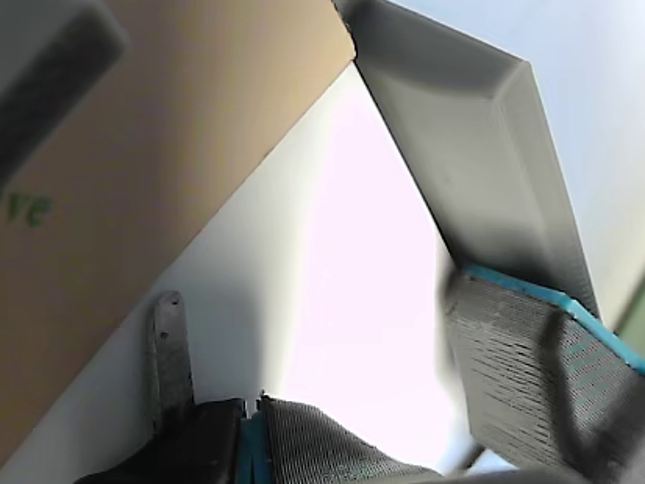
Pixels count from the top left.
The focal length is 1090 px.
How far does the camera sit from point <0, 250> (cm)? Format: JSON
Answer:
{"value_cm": 8.9}
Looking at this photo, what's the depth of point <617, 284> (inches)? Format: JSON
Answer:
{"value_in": 19.6}
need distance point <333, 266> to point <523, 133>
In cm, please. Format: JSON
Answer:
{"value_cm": 3.0}
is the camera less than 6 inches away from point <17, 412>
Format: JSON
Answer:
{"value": true}
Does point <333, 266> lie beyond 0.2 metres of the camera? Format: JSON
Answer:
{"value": false}
